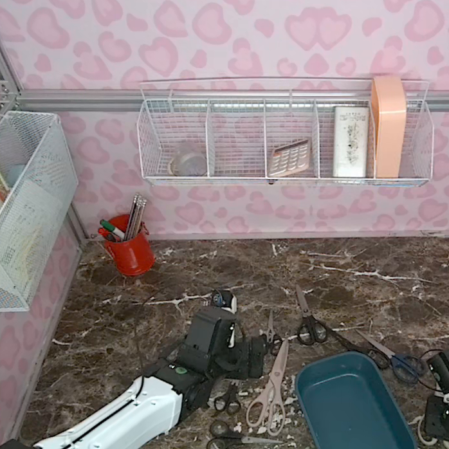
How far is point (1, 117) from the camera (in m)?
0.890
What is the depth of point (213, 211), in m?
1.218
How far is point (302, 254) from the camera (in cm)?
119.8
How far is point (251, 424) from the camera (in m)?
0.917
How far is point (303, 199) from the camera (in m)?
1.189
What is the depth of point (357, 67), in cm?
95.0
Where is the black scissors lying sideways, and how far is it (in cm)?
(217, 444), 89.1 cm
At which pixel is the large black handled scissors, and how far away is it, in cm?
(311, 330), 104.7 cm
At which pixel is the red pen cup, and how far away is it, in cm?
(134, 255), 113.4 cm
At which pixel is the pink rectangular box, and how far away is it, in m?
(389, 109), 0.824 m
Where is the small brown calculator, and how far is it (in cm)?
(294, 156), 96.3 cm
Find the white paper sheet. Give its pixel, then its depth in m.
(35, 219), 0.887 m
